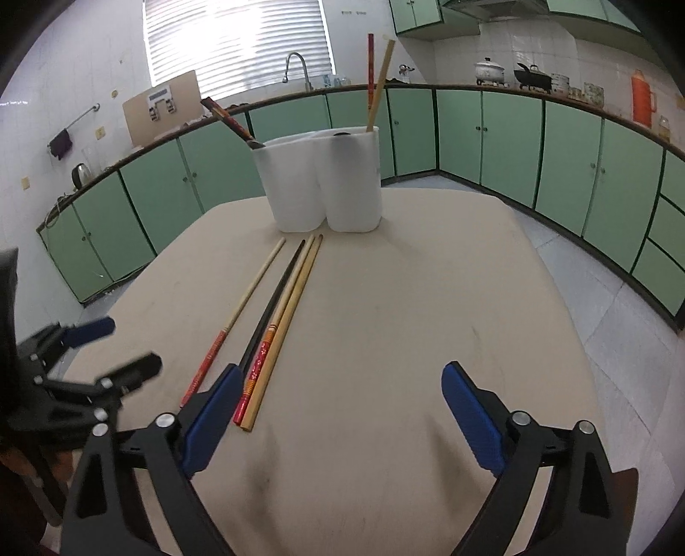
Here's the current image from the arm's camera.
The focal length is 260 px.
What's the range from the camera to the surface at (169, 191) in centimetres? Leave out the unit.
126

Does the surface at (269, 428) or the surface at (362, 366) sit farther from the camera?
surface at (362, 366)

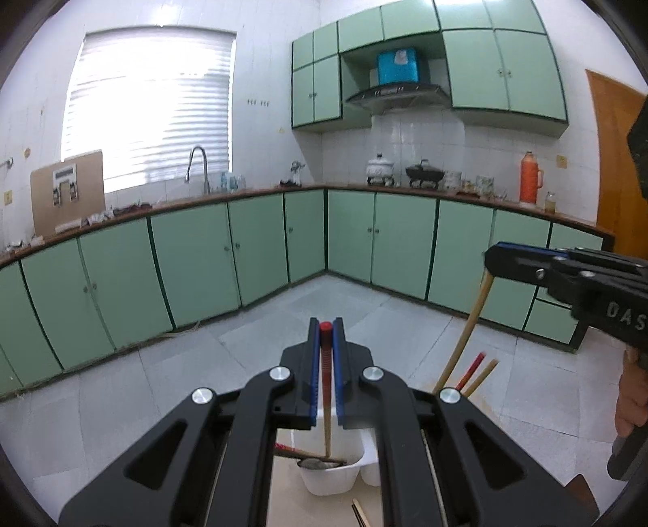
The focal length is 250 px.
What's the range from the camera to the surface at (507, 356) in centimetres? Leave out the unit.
105

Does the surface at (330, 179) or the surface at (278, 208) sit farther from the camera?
surface at (330, 179)

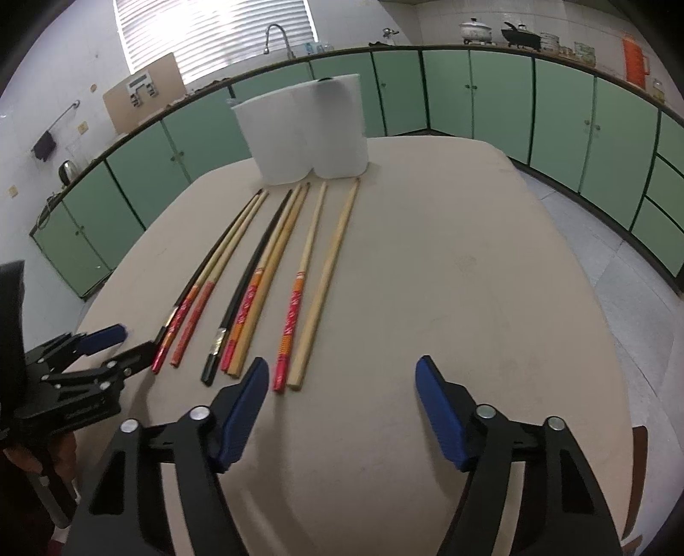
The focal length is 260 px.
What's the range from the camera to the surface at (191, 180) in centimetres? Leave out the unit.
131

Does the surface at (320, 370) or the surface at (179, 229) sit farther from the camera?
surface at (179, 229)

